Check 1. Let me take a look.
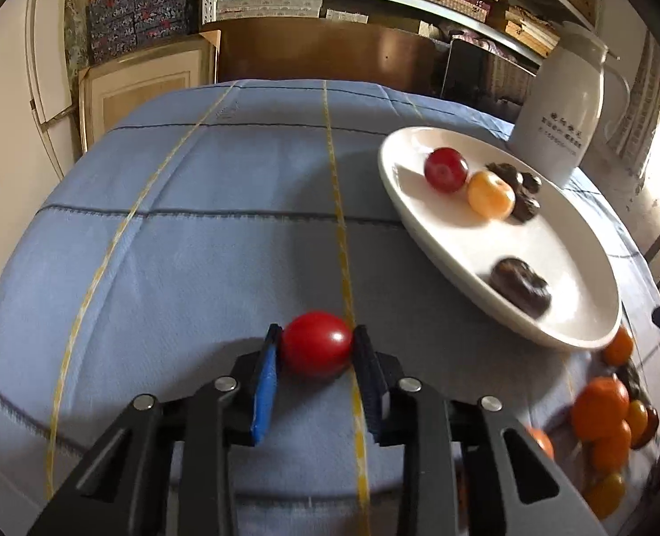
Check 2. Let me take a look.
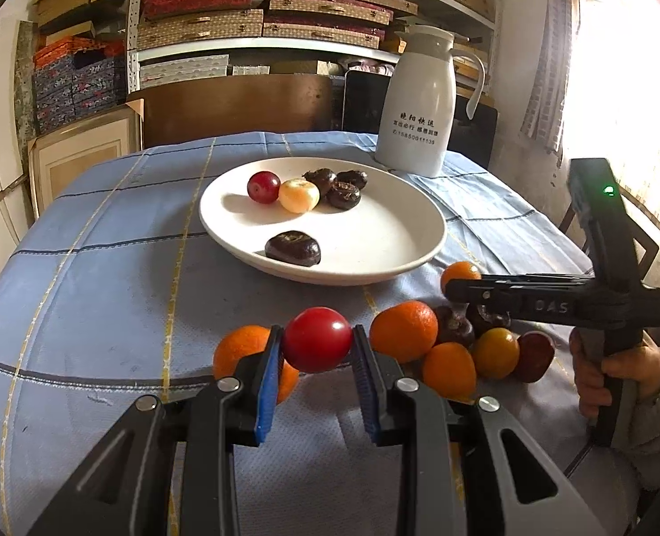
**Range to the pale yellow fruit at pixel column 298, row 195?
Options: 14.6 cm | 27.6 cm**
27.6 cm

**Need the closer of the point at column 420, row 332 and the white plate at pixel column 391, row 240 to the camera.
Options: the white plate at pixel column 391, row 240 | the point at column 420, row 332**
the point at column 420, row 332

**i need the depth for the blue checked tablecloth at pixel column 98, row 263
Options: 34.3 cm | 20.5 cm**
20.5 cm

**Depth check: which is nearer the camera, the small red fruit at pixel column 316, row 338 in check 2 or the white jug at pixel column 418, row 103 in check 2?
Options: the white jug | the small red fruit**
the small red fruit

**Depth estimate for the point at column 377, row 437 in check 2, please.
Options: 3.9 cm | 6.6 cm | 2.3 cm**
6.6 cm

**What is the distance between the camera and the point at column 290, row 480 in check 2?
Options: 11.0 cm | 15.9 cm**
11.0 cm

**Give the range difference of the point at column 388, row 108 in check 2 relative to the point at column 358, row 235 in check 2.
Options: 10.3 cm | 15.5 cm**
15.5 cm

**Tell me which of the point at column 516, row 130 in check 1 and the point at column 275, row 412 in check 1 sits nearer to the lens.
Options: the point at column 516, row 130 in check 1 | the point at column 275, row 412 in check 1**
the point at column 275, row 412 in check 1

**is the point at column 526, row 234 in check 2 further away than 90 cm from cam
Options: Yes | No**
No

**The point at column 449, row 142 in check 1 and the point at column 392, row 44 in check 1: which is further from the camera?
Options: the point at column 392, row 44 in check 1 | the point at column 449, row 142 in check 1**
the point at column 392, row 44 in check 1

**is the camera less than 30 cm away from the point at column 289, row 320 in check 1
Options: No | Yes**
Yes

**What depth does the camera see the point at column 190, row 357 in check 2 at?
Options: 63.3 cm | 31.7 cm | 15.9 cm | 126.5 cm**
15.9 cm

